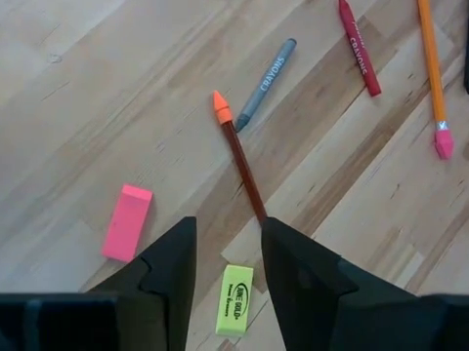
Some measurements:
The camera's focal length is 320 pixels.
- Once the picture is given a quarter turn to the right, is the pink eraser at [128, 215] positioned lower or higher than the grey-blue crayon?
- Higher.
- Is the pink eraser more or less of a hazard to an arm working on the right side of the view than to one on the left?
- Less.
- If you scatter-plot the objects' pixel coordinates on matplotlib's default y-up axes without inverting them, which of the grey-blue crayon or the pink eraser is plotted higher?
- The pink eraser.
